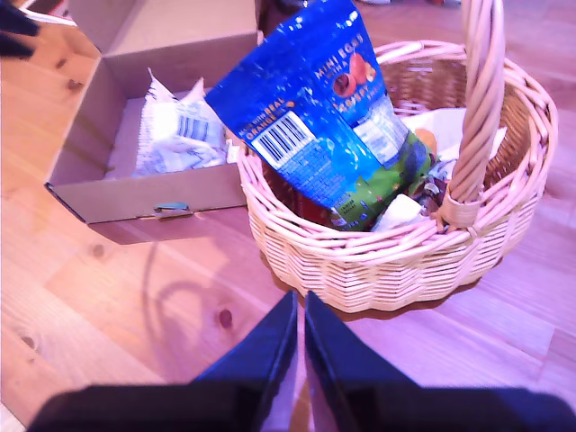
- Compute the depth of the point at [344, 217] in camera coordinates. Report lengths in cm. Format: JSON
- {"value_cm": 29.0}
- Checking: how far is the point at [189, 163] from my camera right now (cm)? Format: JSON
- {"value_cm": 40.8}
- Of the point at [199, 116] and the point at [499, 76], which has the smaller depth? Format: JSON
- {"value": "point at [499, 76]"}
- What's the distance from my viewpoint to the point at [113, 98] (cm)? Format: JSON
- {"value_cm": 50.3}
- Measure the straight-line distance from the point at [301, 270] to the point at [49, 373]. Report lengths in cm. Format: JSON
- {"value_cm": 24.3}
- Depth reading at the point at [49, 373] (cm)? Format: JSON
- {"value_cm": 34.3}
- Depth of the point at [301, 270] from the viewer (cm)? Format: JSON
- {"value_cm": 26.7}
